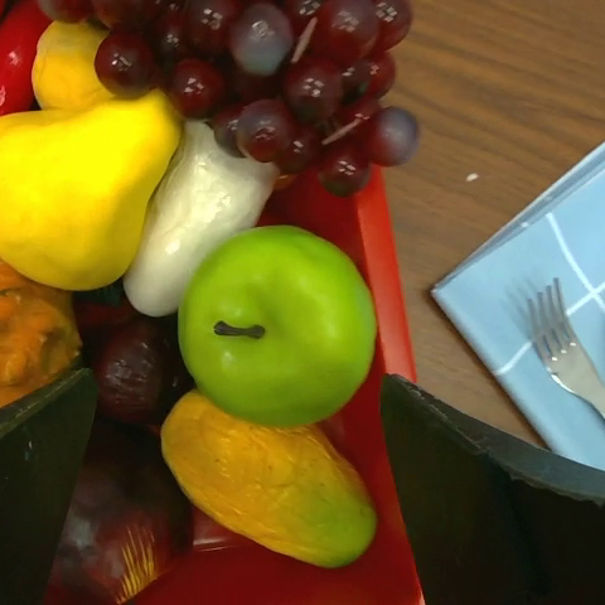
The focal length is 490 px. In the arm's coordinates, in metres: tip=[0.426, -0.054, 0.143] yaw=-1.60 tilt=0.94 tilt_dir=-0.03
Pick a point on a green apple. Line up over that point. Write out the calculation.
Green apple: at (277, 327)
Going straight down, the gripper lands at: (238, 383)
Error right in the picture ≈ 0.013 m
Error up in the picture ≈ 0.019 m
Picture right, in the arm's axes = (cos(yaw), sin(yaw)) = (cos(-1.60), sin(-1.60)) = (-0.029, -1.000)
Picture up, in the arm's axes = (-sin(yaw), cos(yaw)) = (1.000, -0.029)
Move = error right × picture right + error up × picture up = 0.013 × (-0.029, -1.000) + 0.019 × (1.000, -0.029) = (0.019, -0.014) m
New position = tip + move = (0.426, -0.054) + (0.019, -0.014) = (0.445, -0.068) m
Length of the move = √(0.019² + (-0.014)²) = 0.024 m
Already lined up (within 0.02 m)? 0.024 ≥ 0.02, so no
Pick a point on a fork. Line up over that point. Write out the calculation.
Fork: at (570, 366)
Going straight down, the gripper lands at: (238, 383)
Error right in the picture ≈ 0.178 m
Error up in the picture ≈ 0.005 m
Picture right, in the arm's axes = (cos(yaw), sin(yaw)) = (cos(-1.60), sin(-1.60)) = (-0.029, -1.000)
Picture up, in the arm's axes = (-sin(yaw), cos(yaw)) = (1.000, -0.029)
Move = error right × picture right + error up × picture up = 0.178 × (-0.029, -1.000) + 0.005 × (1.000, -0.029) = (0.000, -0.178) m
New position = tip + move = (0.426, -0.054) + (0.000, -0.178) = (0.426, -0.232) m
Length of the move = √(0.000² + (-0.178)²) = 0.178 m
Already lined up (within 0.02 m)? 0.178 ≥ 0.02, so no
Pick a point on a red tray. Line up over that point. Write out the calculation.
Red tray: at (245, 574)
Going straight down, the gripper lands at: (238, 383)
Error right in the picture ≈ 0.002 m
Error up in the picture ≈ -0.096 m
Picture right, in the arm's axes = (cos(yaw), sin(yaw)) = (cos(-1.60), sin(-1.60)) = (-0.029, -1.000)
Picture up, in the arm's axes = (-sin(yaw), cos(yaw)) = (1.000, -0.029)
Move = error right × picture right + error up × picture up = 0.002 × (-0.029, -1.000) + (-0.096) × (1.000, -0.029) = (-0.096, 0.001) m
New position = tip + move = (0.426, -0.054) + (-0.096, 0.001) = (0.330, -0.053) m
Length of the move = √((-0.096)² + 0.001²) = 0.096 m
Already lined up (within 0.02 m)? 0.096 ≥ 0.02, so no
